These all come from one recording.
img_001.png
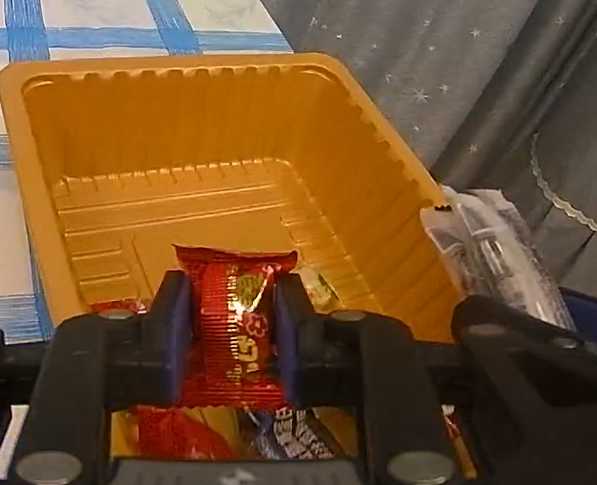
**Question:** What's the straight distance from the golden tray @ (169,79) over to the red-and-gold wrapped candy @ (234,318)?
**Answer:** about 22.2 centimetres

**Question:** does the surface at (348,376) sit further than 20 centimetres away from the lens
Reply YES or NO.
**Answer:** NO

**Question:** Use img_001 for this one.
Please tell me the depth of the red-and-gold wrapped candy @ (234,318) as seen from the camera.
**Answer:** about 14.6 centimetres

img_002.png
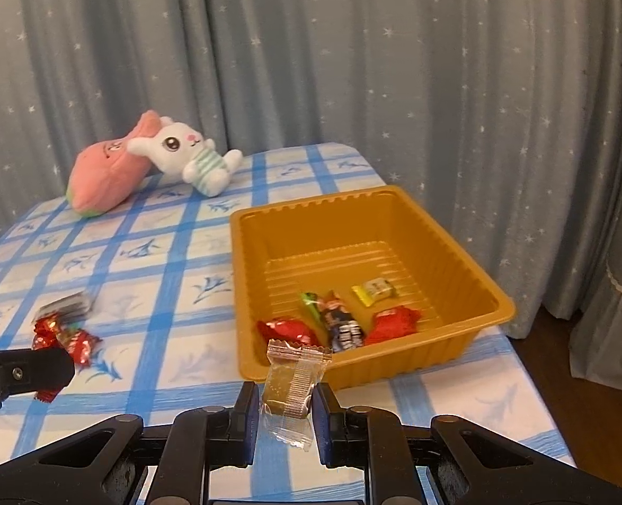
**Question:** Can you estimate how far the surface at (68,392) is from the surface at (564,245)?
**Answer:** about 143.8 centimetres

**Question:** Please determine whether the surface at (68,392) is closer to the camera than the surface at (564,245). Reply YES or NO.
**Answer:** YES

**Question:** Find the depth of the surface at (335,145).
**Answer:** about 86.5 centimetres

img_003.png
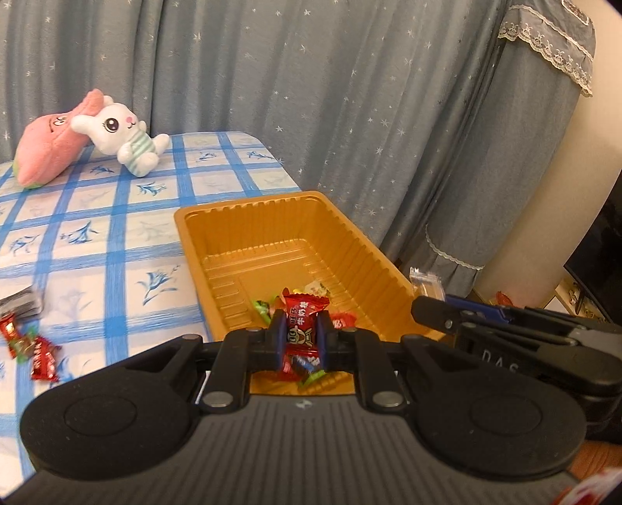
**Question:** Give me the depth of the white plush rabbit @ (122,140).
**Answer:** about 40.6 centimetres

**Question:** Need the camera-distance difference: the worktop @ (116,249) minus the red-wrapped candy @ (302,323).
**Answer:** about 19.4 centimetres

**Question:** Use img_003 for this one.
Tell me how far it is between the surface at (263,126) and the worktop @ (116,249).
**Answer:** about 62.0 centimetres

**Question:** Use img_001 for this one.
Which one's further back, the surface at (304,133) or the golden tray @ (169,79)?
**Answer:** the surface at (304,133)

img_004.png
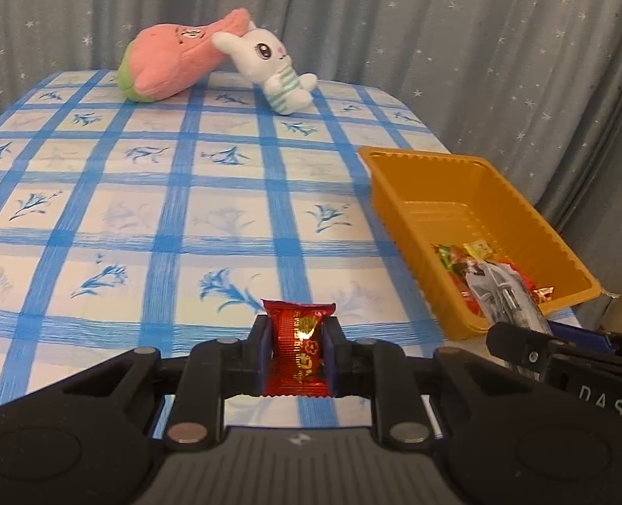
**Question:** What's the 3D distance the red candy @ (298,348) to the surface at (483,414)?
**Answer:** about 8.7 centimetres

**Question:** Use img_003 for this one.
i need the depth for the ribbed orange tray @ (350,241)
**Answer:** about 36.5 centimetres

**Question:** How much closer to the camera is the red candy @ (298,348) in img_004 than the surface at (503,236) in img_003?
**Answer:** 91.6 centimetres

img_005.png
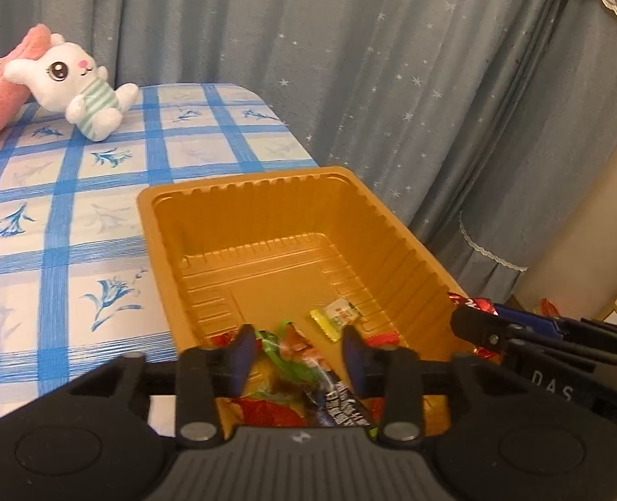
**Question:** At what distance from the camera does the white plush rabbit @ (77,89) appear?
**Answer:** about 32.9 centimetres

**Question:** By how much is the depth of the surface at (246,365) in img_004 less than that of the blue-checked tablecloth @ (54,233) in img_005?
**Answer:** 17.4 centimetres

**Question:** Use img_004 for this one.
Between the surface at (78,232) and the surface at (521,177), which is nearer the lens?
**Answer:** the surface at (78,232)

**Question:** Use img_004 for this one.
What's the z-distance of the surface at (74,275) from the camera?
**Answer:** about 29.8 centimetres

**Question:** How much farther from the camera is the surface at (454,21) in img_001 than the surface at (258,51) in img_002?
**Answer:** 31.0 centimetres

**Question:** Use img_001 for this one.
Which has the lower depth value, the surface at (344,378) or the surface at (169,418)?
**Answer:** the surface at (344,378)

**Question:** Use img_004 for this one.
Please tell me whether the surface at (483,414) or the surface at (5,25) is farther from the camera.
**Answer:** the surface at (5,25)

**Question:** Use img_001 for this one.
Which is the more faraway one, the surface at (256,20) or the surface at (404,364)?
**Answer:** the surface at (256,20)

